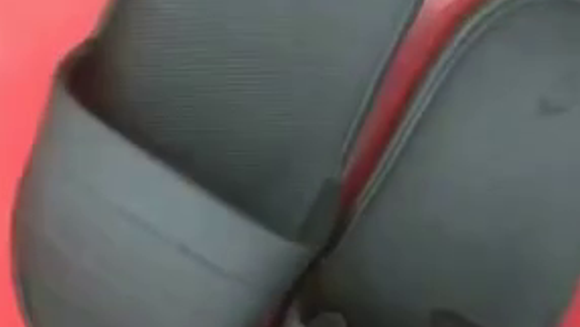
The camera depth at pixel (471, 228) is 212 mm.
Pixel (497, 181) sits 207 mm from the camera.
Pixel (341, 291) sits 223 mm from the camera.
Pixel (33, 19) and pixel (505, 90) sit about 161 mm from each other.
The camera depth at pixel (33, 19) is 237 mm.
The distance of pixel (366, 143) from pixel (258, 47) is about 50 mm.
Seen from the camera, pixel (505, 90) lies at a depth of 201 mm.
